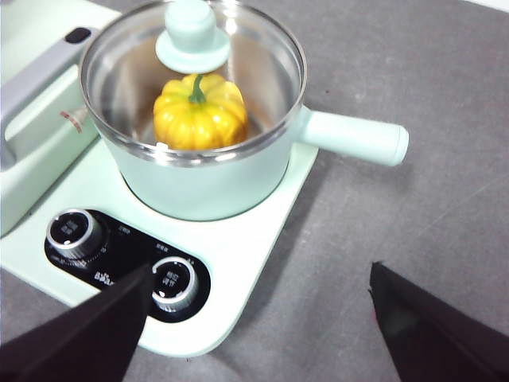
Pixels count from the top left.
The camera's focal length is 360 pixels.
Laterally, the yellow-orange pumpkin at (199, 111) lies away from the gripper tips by 2.0 inches left.
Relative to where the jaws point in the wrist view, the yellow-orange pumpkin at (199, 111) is 1.1 inches up.
